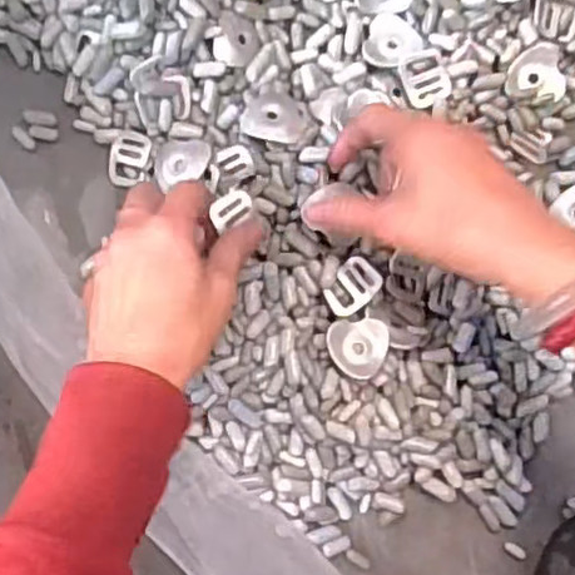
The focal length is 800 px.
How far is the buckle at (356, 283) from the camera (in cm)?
45.4
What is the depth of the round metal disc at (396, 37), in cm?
48.5
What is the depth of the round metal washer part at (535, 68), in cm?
48.7
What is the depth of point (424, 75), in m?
0.48
